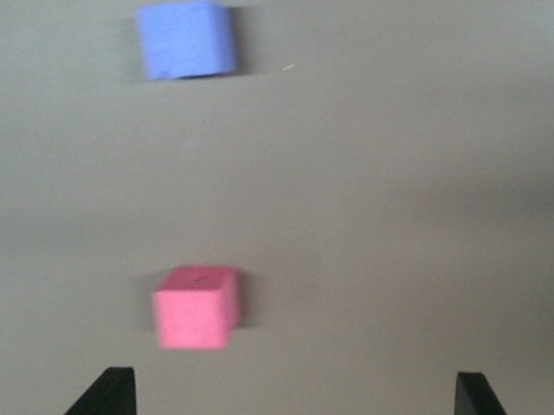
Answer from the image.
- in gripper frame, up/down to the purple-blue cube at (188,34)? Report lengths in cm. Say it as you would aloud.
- up seventeen centimetres
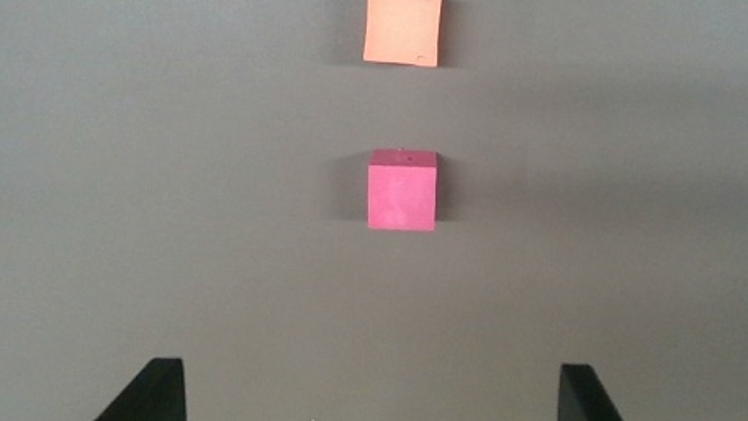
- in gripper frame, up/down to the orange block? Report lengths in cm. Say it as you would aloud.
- up thirteen centimetres
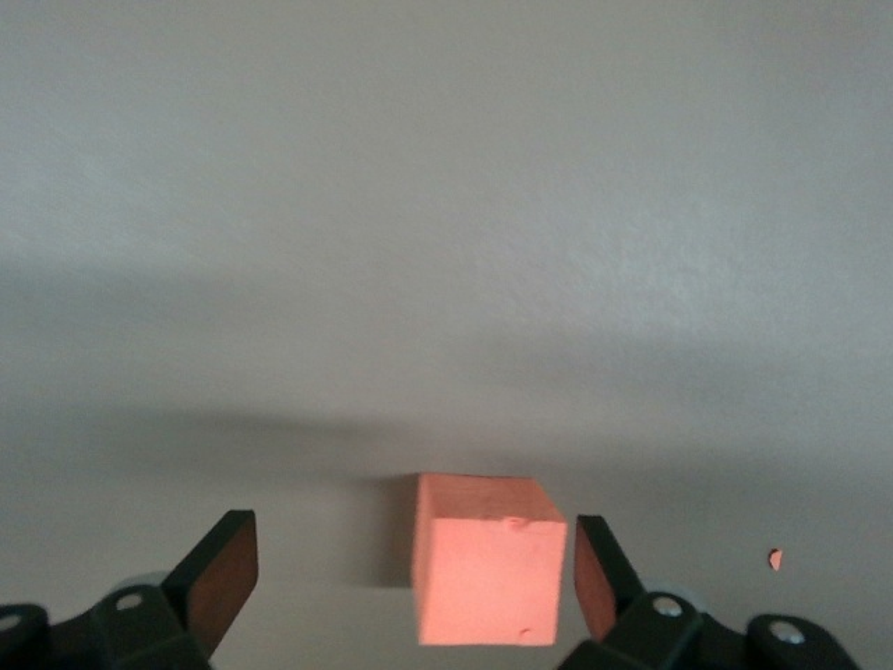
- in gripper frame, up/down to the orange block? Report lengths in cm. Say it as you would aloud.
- down three centimetres
